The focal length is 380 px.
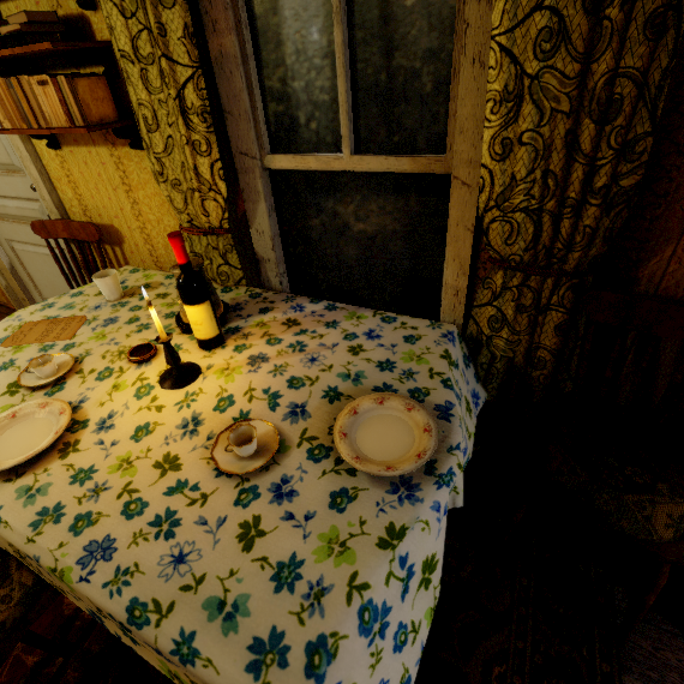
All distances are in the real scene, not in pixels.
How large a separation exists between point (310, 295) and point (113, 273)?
1.01m

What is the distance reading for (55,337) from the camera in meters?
1.71

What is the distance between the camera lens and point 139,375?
146cm

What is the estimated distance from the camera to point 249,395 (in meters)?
1.33

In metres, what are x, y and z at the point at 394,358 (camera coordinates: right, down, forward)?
(0.19, 0.06, 1.42)

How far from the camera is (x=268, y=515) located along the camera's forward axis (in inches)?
38.6

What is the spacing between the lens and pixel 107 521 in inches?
39.5

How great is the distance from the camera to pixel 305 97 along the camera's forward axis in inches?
58.4

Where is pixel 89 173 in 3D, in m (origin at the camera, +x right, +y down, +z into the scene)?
(-1.46, -0.98, 2.19)

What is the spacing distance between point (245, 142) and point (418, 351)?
1157 millimetres

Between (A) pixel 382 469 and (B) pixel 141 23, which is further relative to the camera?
(B) pixel 141 23

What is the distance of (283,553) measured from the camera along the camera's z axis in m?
0.90

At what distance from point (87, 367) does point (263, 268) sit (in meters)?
0.91

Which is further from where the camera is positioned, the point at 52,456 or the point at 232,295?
the point at 232,295

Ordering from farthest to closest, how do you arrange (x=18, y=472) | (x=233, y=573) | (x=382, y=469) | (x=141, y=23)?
(x=141, y=23) > (x=18, y=472) > (x=382, y=469) > (x=233, y=573)

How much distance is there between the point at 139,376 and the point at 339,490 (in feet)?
2.99

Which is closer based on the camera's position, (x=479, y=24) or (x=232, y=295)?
(x=479, y=24)

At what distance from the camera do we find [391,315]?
1.65 meters

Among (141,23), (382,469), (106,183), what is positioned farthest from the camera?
(106,183)

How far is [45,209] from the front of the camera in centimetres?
268

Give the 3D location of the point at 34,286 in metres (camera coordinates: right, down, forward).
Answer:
(-2.79, -0.51, 3.45)

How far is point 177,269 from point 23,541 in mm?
972

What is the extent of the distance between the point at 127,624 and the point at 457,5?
1.81m
